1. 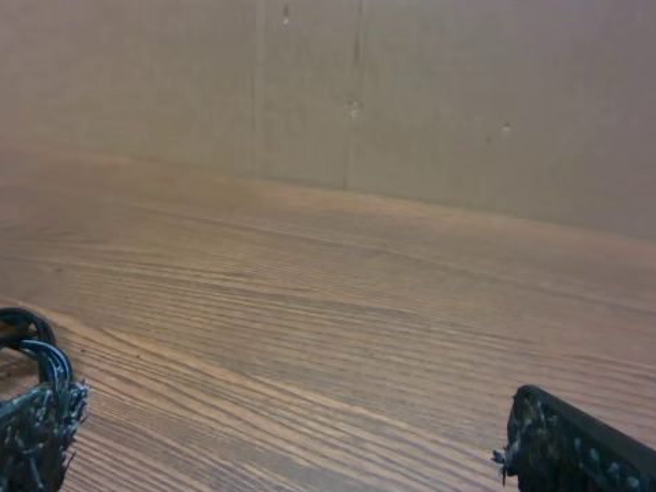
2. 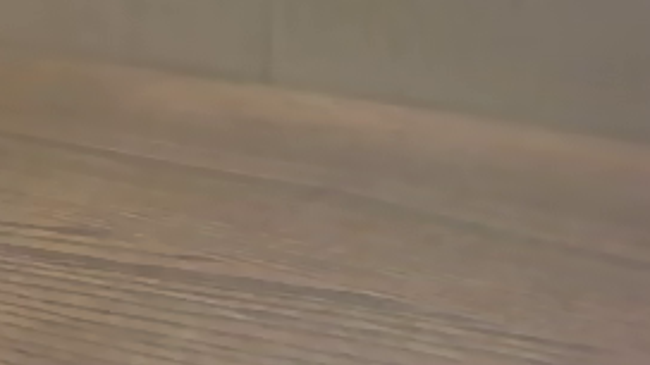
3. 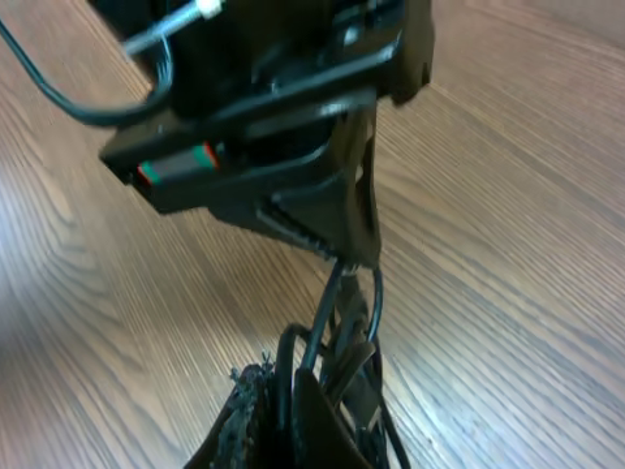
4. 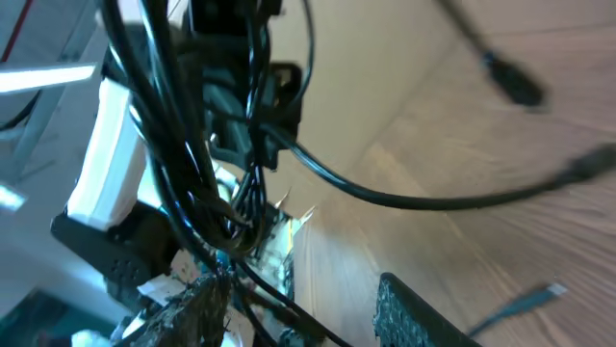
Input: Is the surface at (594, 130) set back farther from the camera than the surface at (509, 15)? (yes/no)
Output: no
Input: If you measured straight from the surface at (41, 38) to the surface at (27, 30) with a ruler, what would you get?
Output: A string stretched from the surface at (41, 38) to the surface at (27, 30) would measure 0.112 m.
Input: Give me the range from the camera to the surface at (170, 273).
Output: The camera is separated from the surface at (170, 273) by 0.403 m.
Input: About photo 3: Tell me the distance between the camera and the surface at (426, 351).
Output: Seen from the camera, the surface at (426, 351) lies at a depth of 0.314 m.
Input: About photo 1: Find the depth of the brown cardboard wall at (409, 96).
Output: The distance between the lens and the brown cardboard wall at (409, 96) is 0.571 m.
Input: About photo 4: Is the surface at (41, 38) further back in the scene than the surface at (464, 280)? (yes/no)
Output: yes
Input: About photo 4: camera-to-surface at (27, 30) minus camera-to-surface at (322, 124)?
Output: The depth gap between the surface at (322, 124) and the farther surface at (27, 30) is 1.926 m.
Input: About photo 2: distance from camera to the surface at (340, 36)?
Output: The distance between the lens and the surface at (340, 36) is 0.622 m.
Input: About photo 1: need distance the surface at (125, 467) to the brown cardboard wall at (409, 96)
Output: The direct distance between the surface at (125, 467) and the brown cardboard wall at (409, 96) works out to 0.504 m.
